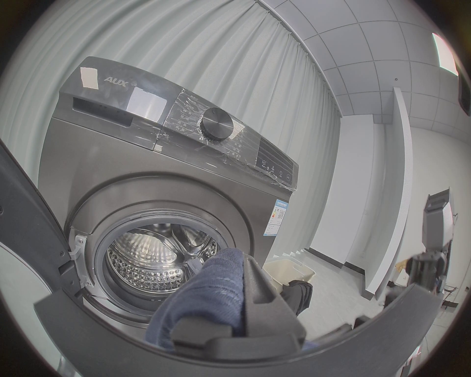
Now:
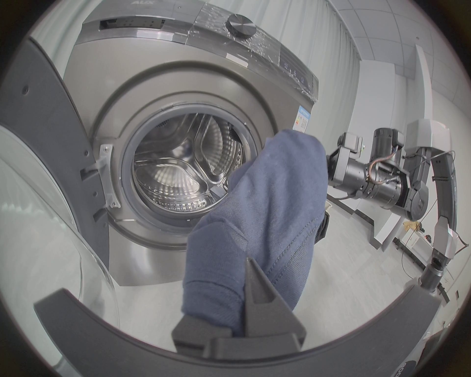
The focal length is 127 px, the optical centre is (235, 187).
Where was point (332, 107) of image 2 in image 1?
[314, 168]
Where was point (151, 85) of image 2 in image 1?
[122, 192]
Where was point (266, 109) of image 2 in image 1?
[240, 211]
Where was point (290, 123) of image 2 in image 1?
[265, 219]
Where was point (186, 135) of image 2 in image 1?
hidden
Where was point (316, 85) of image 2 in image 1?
[295, 173]
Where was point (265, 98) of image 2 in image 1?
[239, 202]
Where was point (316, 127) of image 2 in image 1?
[300, 189]
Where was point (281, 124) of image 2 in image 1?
[256, 221]
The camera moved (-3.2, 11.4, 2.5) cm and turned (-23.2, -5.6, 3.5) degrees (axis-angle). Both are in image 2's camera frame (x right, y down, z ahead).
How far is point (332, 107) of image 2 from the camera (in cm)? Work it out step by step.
Match in image 1: (314, 168)
Lens distortion: too large to triangulate
Estimated depth ≈ 116.7 cm
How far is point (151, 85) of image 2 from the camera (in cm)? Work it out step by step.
Match in image 1: (122, 192)
Lens distortion: too large to triangulate
Estimated depth ≈ 14.7 cm
